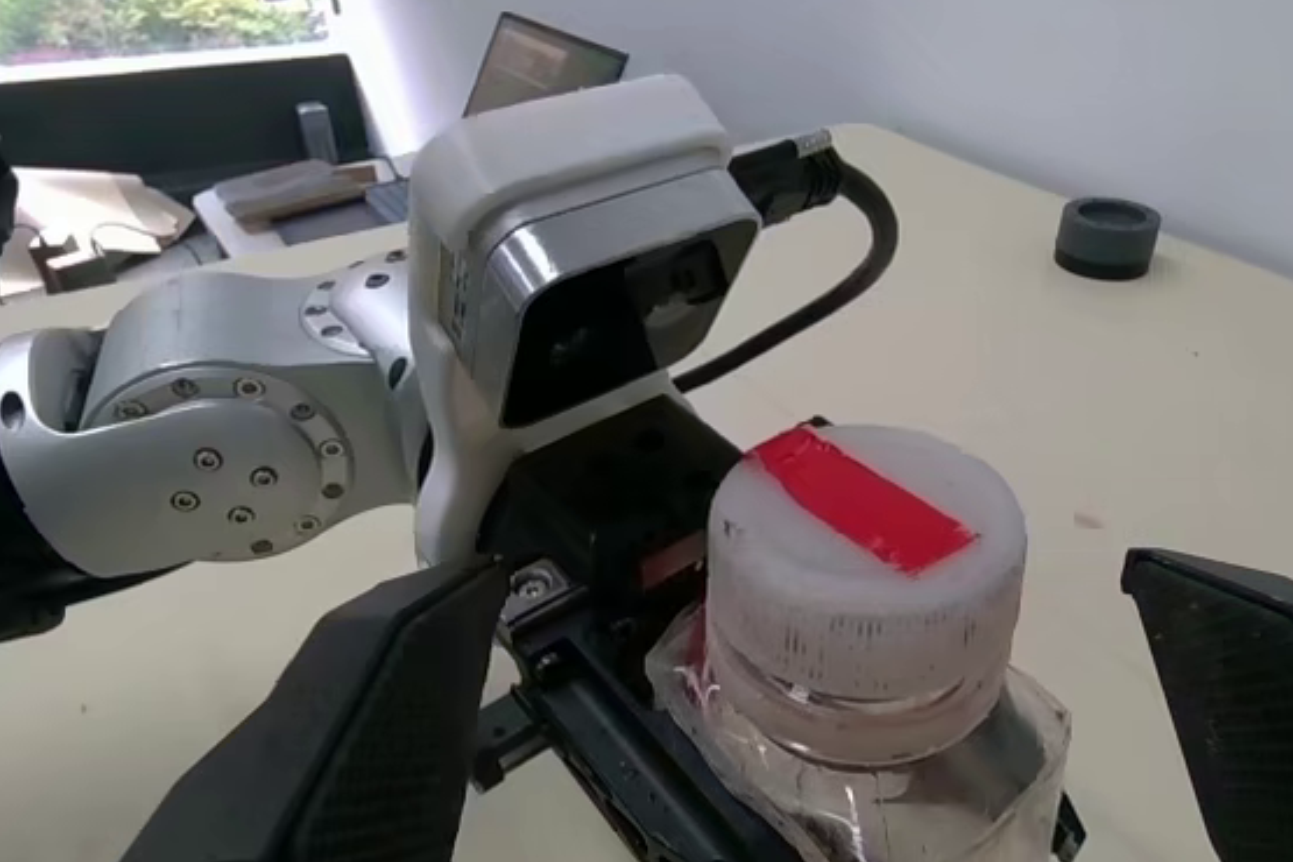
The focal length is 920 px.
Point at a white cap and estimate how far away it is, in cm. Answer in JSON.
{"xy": [860, 660], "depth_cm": 11.0}
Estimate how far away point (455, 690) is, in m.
0.09
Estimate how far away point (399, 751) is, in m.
0.07
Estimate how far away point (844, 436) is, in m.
0.14
